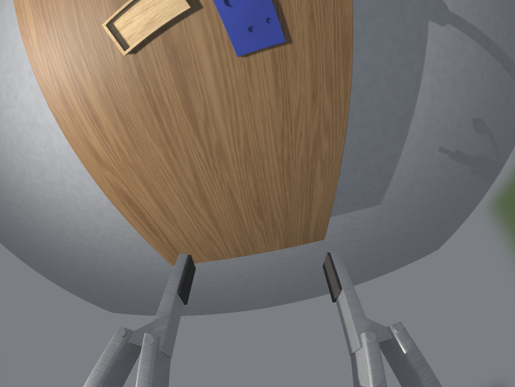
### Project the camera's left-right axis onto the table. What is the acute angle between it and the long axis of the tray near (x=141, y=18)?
25°

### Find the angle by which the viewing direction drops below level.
44°

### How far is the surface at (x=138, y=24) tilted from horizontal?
0°

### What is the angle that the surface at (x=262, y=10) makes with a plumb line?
90°

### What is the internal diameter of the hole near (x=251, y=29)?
1 centimetre

